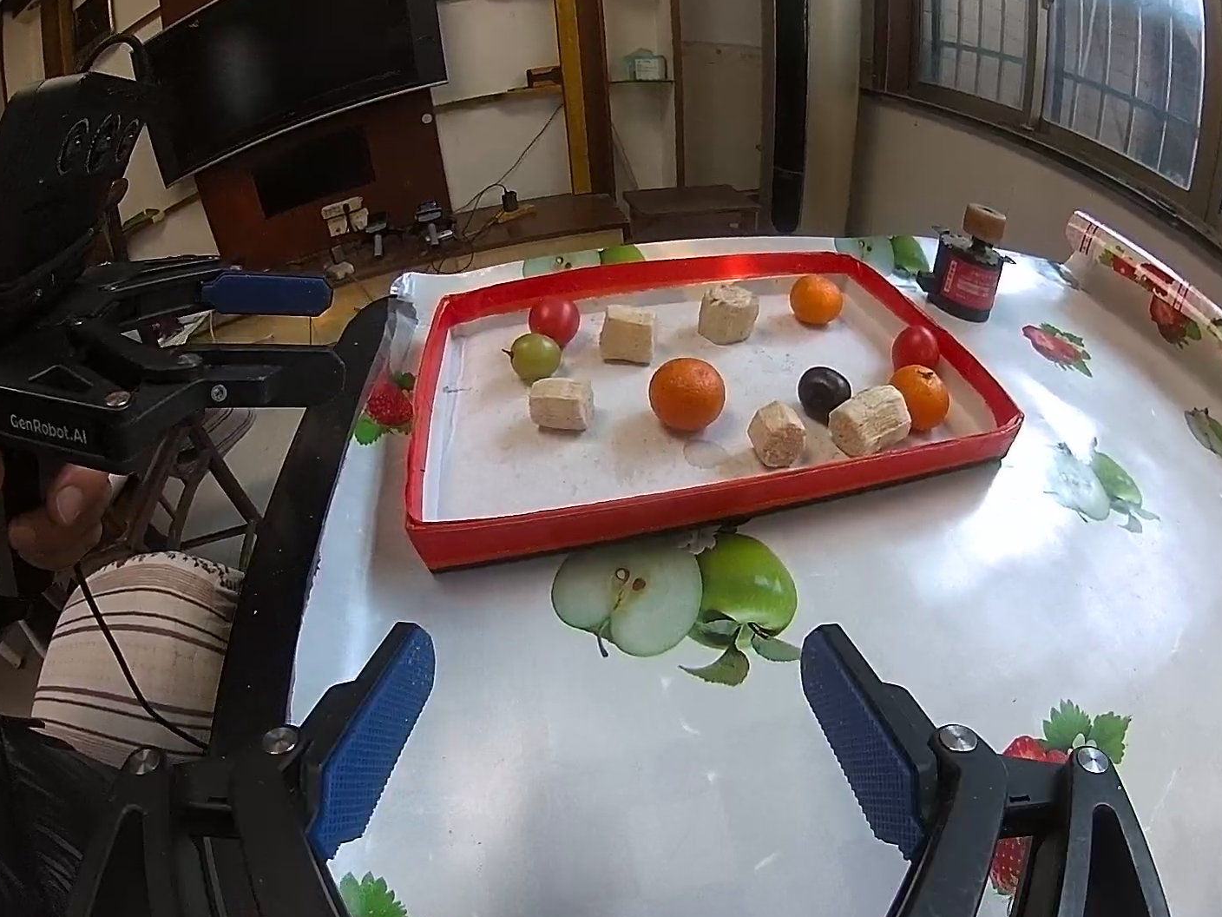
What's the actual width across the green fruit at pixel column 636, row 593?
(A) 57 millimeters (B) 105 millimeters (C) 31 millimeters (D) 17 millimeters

(A)

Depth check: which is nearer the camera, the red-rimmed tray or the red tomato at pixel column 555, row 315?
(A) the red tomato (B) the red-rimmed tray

(B)

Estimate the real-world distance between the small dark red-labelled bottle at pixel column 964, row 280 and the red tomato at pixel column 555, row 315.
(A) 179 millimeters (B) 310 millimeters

(B)

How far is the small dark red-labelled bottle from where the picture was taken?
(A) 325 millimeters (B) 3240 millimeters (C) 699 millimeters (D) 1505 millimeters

(A)

